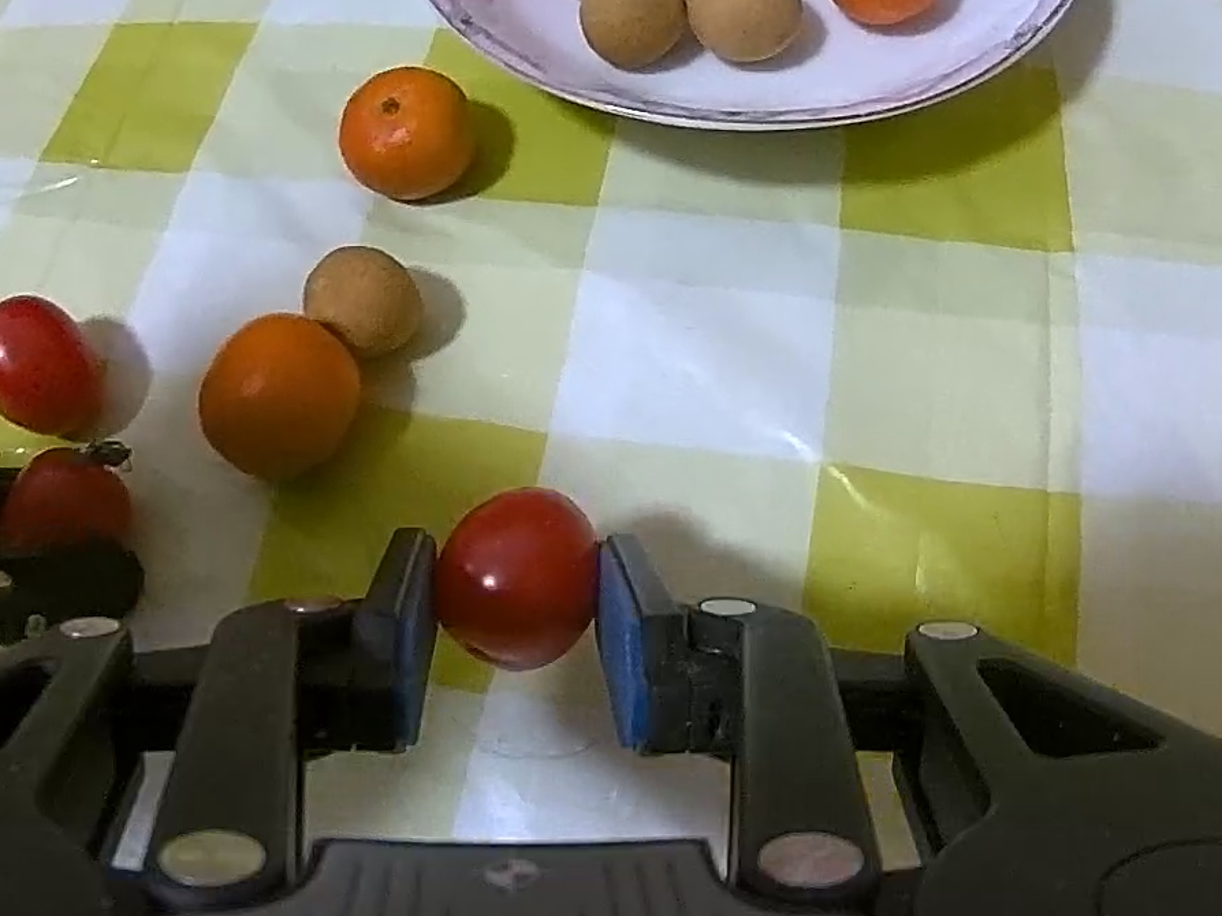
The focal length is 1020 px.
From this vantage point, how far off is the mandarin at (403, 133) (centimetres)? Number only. 24
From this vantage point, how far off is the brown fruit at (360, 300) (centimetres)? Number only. 22
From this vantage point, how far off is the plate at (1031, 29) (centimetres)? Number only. 20
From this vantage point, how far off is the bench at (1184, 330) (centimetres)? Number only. 19
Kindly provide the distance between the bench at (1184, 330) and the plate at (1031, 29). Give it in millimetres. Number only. 76
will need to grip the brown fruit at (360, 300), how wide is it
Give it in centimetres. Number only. 3
